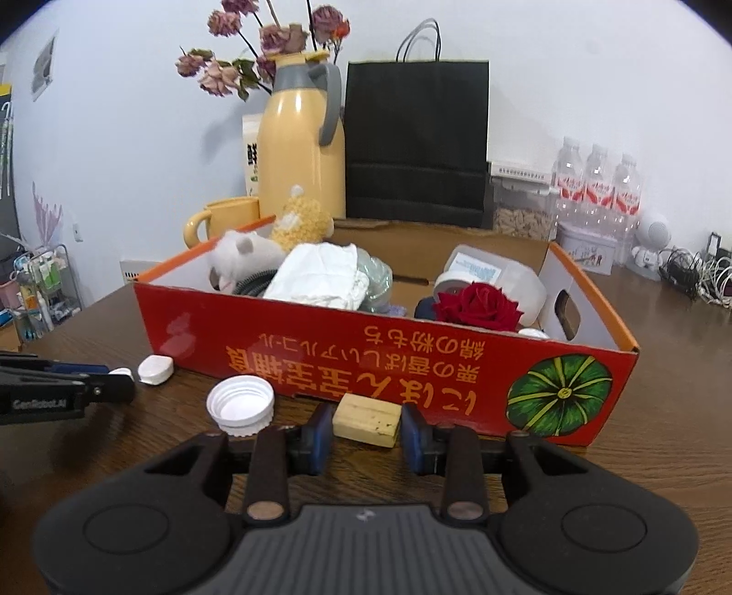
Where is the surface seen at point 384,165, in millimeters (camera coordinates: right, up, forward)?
(29, 283, 538)

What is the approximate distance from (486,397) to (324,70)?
0.46m

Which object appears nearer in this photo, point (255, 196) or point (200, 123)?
point (255, 196)

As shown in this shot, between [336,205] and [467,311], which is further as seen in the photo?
[336,205]

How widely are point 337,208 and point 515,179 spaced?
0.923ft

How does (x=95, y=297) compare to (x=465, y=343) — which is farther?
(x=95, y=297)

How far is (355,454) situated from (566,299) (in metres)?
0.21

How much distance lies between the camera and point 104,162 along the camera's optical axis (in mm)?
857

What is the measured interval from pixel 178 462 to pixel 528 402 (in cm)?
16.1

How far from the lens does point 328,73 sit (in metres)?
0.35

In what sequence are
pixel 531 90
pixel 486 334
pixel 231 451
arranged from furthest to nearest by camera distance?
pixel 531 90 → pixel 486 334 → pixel 231 451

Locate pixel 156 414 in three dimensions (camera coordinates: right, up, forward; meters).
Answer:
(-0.140, -0.056, 0.190)

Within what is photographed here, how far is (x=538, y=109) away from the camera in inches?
19.06

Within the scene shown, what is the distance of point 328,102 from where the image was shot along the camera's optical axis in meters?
0.38

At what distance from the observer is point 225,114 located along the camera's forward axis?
2.214 ft

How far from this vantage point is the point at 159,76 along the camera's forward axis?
65.4cm

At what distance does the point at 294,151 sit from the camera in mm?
428

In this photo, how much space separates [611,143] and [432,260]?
50.1 cm

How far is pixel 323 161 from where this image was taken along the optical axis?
1.454 ft

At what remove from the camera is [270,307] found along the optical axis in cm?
17.5

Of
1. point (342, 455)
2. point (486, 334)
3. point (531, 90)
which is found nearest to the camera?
point (486, 334)

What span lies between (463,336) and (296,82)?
18.19 inches

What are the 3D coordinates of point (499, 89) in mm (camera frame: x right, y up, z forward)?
(251, 457, 490)
